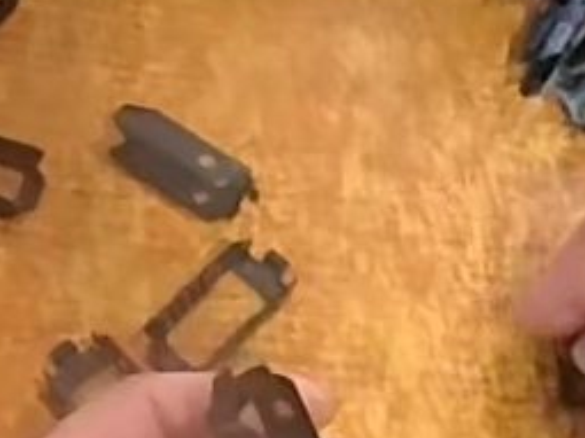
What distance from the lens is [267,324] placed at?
0.39 metres

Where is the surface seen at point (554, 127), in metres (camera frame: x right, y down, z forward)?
(0.085, -0.030, 0.436)

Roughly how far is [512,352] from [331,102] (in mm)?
100

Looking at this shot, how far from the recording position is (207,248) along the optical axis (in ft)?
1.30

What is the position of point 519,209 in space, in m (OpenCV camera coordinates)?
(0.071, -0.003, 0.419)

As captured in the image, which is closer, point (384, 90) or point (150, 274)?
point (150, 274)

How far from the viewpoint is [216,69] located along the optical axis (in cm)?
43.0

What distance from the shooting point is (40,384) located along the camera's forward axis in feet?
1.21

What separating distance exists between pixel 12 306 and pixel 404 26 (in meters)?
0.17

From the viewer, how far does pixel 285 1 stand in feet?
1.47

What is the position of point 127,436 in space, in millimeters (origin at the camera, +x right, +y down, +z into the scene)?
(-39, 52, 307)

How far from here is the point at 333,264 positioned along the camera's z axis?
401 millimetres

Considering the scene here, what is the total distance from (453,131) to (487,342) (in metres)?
0.07

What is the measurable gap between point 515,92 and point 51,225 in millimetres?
161

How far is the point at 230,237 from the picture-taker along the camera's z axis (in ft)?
1.32

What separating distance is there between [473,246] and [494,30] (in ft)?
0.28

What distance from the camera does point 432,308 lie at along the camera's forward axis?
0.40 m

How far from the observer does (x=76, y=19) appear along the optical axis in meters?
0.43

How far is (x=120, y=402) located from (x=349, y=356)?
0.322ft
